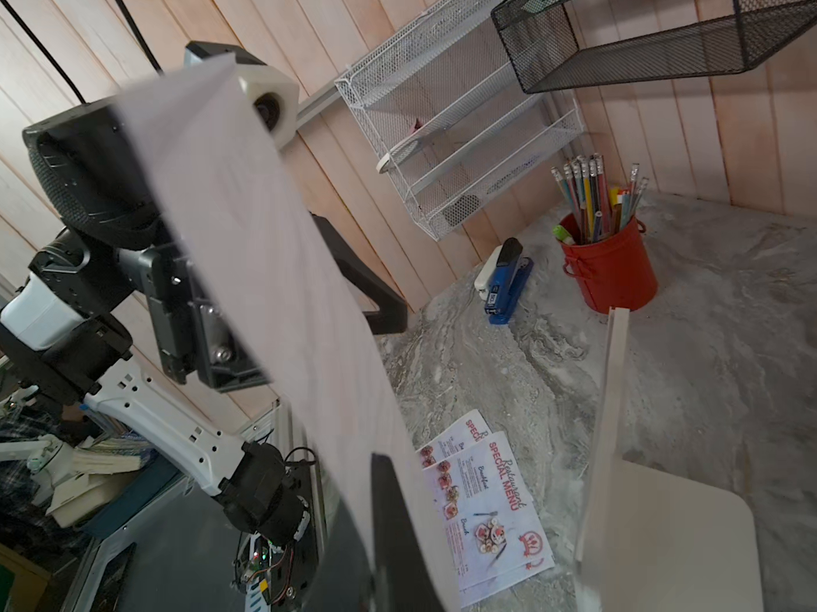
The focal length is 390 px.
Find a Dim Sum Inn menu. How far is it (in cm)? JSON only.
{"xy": [475, 482], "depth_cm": 47.6}
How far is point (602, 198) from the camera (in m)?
0.51
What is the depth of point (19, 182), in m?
0.67
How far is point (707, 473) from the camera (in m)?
0.35
